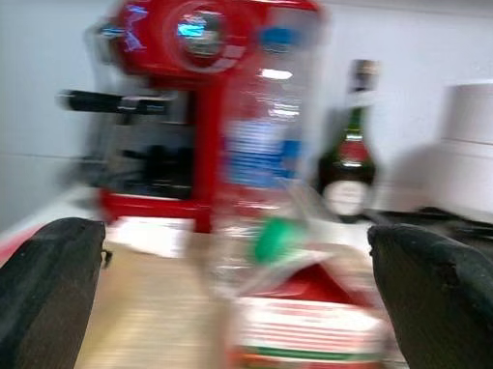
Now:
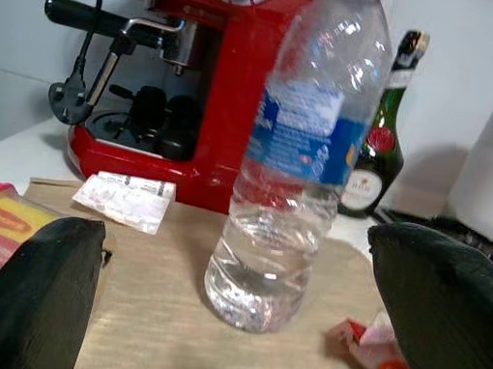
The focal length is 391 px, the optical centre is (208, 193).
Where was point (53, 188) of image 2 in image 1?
hidden
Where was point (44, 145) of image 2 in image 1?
[73, 208]
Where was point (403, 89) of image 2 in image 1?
[367, 107]
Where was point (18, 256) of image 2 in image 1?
on the gripper
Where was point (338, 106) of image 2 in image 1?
[285, 132]
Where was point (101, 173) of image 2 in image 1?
[124, 220]
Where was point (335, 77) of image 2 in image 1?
[274, 113]
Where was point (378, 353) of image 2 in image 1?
hidden
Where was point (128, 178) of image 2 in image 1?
[146, 220]
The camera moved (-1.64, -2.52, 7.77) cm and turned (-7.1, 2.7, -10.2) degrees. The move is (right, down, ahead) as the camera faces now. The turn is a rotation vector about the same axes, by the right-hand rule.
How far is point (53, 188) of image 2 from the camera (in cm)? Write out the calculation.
Same point in image 1: hidden, so can't triangulate
Estimated depth ≈ 35.8 cm
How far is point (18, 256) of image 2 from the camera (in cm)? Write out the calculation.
Same point in image 1: it moves with the camera, so can't triangulate
Estimated depth ≈ 7.2 cm
